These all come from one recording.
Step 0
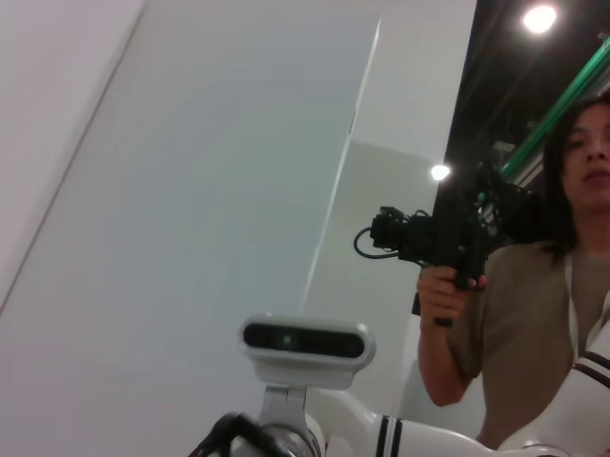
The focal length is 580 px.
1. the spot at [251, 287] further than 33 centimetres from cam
Yes.
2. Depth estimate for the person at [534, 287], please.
That's 95.6 centimetres.
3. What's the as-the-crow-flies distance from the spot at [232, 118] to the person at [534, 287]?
About 55.9 centimetres apart.
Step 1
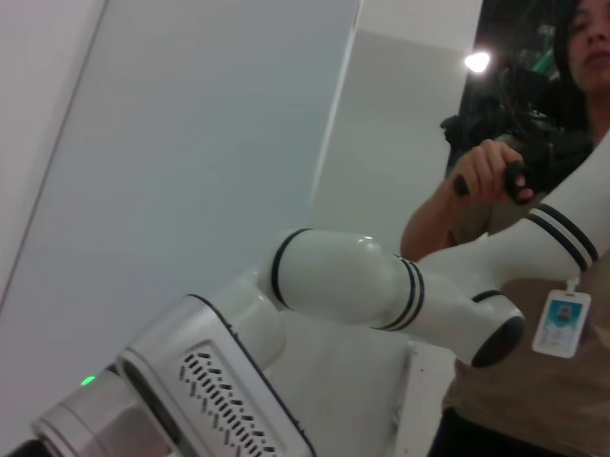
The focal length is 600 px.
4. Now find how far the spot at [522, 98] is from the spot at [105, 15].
It comes to 82.5 centimetres.
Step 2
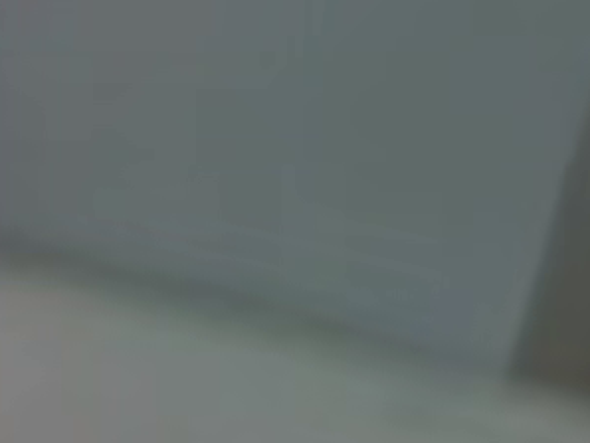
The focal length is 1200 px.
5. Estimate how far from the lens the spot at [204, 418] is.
75.4 centimetres, roughly.
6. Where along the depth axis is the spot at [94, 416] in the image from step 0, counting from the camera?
Close to 73.8 centimetres.
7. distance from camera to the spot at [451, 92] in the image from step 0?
Its depth is about 217.7 centimetres.
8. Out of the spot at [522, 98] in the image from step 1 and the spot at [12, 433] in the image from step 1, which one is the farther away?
The spot at [522, 98] in the image from step 1 sits farther back.
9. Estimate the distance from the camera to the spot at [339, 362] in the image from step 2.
The camera is 88.8 centimetres from the spot at [339, 362] in the image from step 2.
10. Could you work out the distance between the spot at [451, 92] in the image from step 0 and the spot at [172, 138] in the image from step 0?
My estimate is 154.1 centimetres.
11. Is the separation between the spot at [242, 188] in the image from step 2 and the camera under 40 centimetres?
No.
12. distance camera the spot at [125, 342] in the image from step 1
Looks like 83.4 centimetres.
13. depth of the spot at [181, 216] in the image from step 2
Estimated at 89.9 centimetres.
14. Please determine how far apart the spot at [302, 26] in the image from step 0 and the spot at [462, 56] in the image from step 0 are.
Looks like 142.0 centimetres.
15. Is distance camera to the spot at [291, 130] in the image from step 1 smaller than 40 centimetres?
No.
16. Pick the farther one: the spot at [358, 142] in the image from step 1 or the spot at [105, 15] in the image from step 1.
It would be the spot at [358, 142] in the image from step 1.
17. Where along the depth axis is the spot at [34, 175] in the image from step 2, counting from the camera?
About 90.6 centimetres from the camera.
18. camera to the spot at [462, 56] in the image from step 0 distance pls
223.3 centimetres, roughly.
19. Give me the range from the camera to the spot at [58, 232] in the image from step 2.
About 91.8 centimetres from the camera.
